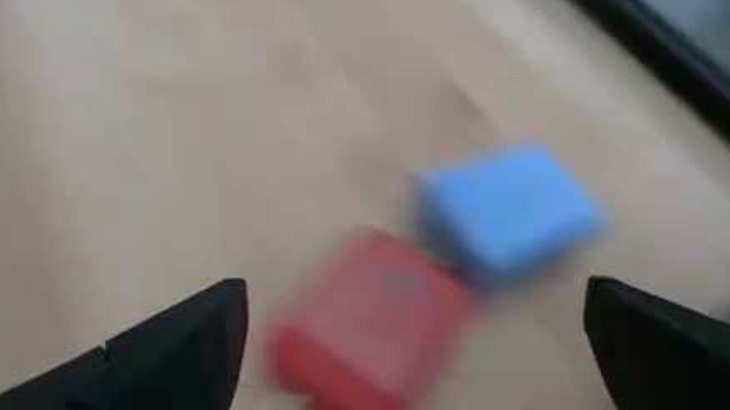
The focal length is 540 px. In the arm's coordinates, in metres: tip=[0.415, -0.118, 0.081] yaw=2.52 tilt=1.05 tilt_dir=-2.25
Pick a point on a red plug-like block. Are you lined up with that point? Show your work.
Red plug-like block: pixel (369, 330)
Going straight down, the gripper lands at: (383, 392)
Offset right in the picture ≈ -0.004 m
Offset up in the picture ≈ 0.018 m
Picture right, in the arm's axes = (cos(yaw), sin(yaw)) = (cos(2.52), sin(2.52)) = (-0.813, 0.582)
Picture up, in the arm's axes = (-sin(yaw), cos(yaw)) = (-0.582, -0.813)
Move = offset right × picture right + offset up × picture up = -0.004 × (-0.813, 0.582) + 0.018 × (-0.582, -0.813) = (-0.007, -0.017) m
Goal = tip + move = (0.415, -0.118) + (-0.007, -0.017) = (0.408, -0.135) m
Length of the move = √((-0.007)² + (-0.017)²) = 0.018 m
Lined up (within 0.02 m)? 0.018 < 0.02, so yes
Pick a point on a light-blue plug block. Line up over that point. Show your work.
Light-blue plug block: pixel (506, 210)
Going straight down, the gripper lands at: (383, 392)
Offset right in the picture ≈ 0.045 m
Offset up in the picture ≈ 0.066 m
Picture right, in the arm's axes = (cos(yaw), sin(yaw)) = (cos(2.52), sin(2.52)) = (-0.813, 0.582)
Picture up, in the arm's axes = (-sin(yaw), cos(yaw)) = (-0.582, -0.813)
Move = offset right × picture right + offset up × picture up = 0.045 × (-0.813, 0.582) + 0.066 × (-0.582, -0.813) = (-0.075, -0.027) m
Goal = tip + move = (0.415, -0.118) + (-0.075, -0.027) = (0.340, -0.145) m
Length of the move = √((-0.075)² + (-0.027)²) = 0.080 m
Lined up already (within 0.02 m)? 0.080 ≥ 0.02, so no
